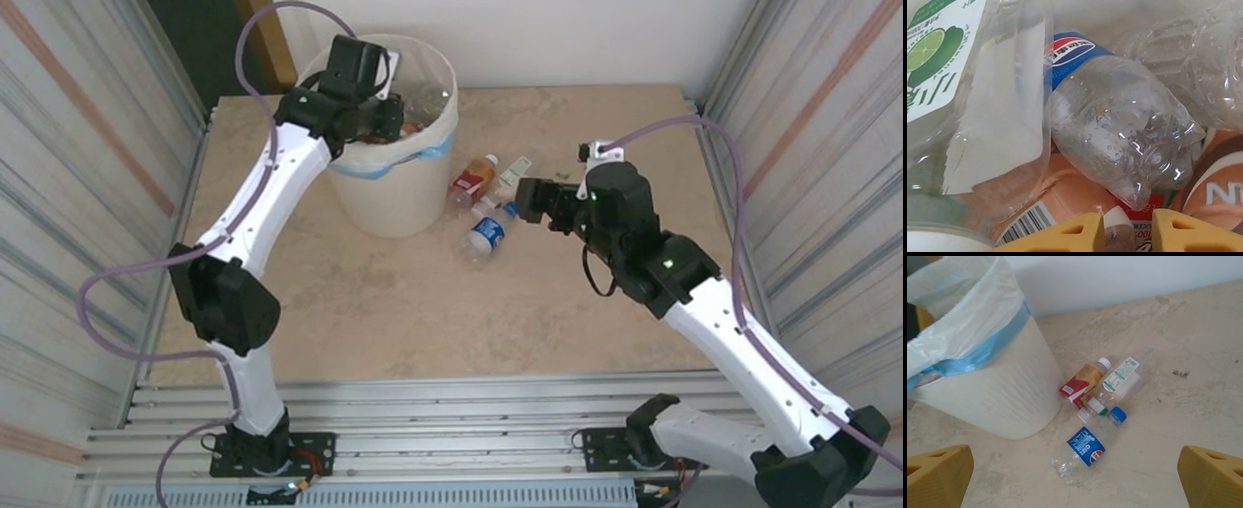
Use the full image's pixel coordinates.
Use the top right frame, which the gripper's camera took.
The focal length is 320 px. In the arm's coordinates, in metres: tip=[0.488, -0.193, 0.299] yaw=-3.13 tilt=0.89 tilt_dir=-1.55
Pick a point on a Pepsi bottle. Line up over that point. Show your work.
Pepsi bottle: at (1110, 117)
Going straight down, the gripper lands at: (1126, 230)
Error right in the image ~ -0.006 m
Error up in the image ~ 0.037 m
Image right, in the arm's axes = (cos(yaw), sin(yaw)) = (cos(-3.13), sin(-3.13)) = (-1.000, -0.012)
Image up, in the arm's axes = (-sin(yaw), cos(yaw)) = (0.012, -1.000)
Move = error right * image right + error up * image up = -0.006 * (-1.000, -0.012) + 0.037 * (0.012, -1.000) = (0.006, -0.037) m
New position = tip + move = (0.488, -0.193) + (0.006, -0.037) = (0.494, -0.230) m
Length of the move = sqrt(0.006**2 + (-0.037)**2) = 0.037 m
Lined up to begin with (within 0.02 m)? 0.037 >= 0.02, so no
